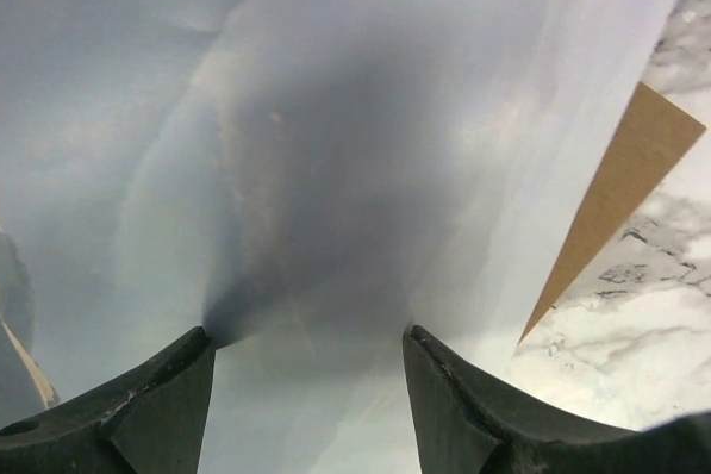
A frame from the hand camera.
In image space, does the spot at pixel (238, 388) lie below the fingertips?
yes

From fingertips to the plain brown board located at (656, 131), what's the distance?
112 mm

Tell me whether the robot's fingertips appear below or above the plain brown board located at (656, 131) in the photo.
below

